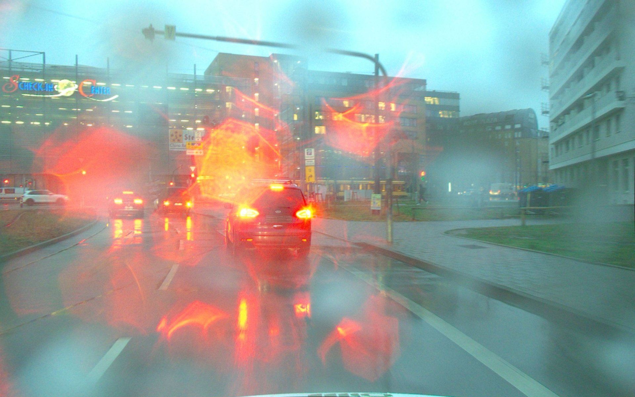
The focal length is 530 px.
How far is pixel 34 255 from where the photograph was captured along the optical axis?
41.4ft

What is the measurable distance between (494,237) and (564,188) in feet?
45.6

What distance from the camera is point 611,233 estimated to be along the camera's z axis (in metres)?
15.8

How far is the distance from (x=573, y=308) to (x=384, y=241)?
9.02 meters

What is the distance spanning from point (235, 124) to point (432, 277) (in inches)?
1757

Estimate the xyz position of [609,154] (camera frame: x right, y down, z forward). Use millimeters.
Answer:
(23449, -3183, 43685)

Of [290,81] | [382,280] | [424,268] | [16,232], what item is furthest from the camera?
[290,81]

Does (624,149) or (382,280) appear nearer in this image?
(382,280)

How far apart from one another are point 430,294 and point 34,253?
963cm

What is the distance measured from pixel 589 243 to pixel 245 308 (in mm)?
8638

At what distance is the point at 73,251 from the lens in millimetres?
13362

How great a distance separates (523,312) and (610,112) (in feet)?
132

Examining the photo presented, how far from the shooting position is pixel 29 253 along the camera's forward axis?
41.4 ft

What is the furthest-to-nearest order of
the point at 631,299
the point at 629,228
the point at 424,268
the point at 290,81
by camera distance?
the point at 290,81 > the point at 629,228 > the point at 424,268 > the point at 631,299

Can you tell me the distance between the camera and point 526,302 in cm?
774

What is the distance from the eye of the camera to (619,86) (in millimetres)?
40654

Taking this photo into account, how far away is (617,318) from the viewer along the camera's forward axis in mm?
6216

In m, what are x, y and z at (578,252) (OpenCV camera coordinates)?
(5.67, 1.22, 11.81)

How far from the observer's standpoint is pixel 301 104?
30442 mm

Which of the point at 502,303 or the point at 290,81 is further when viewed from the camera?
the point at 290,81

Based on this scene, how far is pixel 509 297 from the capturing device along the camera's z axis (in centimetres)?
828

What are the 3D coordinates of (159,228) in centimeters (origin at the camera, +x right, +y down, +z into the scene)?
(-1572, 303, 5150)

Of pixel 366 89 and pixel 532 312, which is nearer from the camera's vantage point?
pixel 532 312
